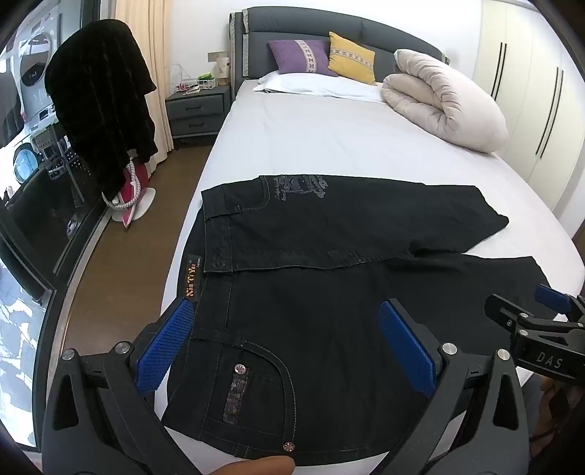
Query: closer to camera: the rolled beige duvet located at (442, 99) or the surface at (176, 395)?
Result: The surface at (176, 395).
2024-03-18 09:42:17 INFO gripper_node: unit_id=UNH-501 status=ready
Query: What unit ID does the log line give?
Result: The unit ID is UNH-501.
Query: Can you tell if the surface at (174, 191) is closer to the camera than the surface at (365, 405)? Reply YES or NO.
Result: NO.
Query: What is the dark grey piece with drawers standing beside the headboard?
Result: It is a nightstand.
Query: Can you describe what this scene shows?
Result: A bedroom is seen from above the foot of a bed, where a dark garment is spread out over a white sheet. Pillows and bulky bedding sit near the grey headboard, with a small bedside unit on the left and pale wardrobe doors on the right. Black gripper parts with blue pads reach in from the bottom and right edges.
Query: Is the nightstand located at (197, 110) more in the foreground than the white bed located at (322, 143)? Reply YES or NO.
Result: NO.
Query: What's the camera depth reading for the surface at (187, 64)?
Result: Approx. 123.8cm.
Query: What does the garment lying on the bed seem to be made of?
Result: Dark woven fabric, possibly denim
